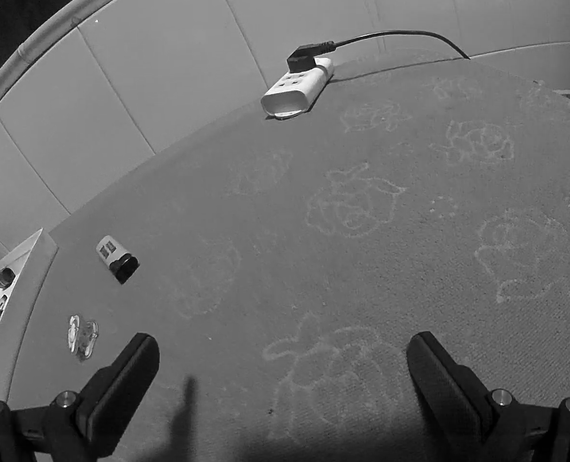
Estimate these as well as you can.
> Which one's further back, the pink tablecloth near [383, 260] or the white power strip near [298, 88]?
The white power strip.
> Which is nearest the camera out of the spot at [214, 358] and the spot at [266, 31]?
The spot at [214, 358].
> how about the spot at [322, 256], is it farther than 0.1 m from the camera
Yes.
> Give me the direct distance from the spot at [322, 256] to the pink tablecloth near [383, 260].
About 0.034 m.
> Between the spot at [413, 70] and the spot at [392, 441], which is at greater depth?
The spot at [413, 70].
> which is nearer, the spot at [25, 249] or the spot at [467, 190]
The spot at [467, 190].
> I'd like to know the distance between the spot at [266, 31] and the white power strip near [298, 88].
About 0.145 m.
